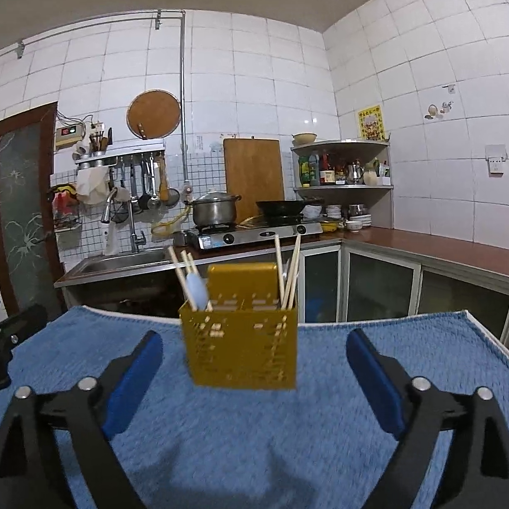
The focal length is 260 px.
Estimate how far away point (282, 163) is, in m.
1.82
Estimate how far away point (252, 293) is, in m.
0.38
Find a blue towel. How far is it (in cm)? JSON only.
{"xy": [207, 456], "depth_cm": 21.7}
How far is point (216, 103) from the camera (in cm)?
153.9
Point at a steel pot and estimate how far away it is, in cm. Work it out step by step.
Pixel: (216, 207)
Opposite edges: (212, 191), (216, 225)
Size in pixels = √((216 - 212)² + (225 - 191)²) = 34 px
Real size ≈ 18.2 cm
Distance = focal length × real size / size in pixels = 260 × 18.2 / 34 = 139.2 cm
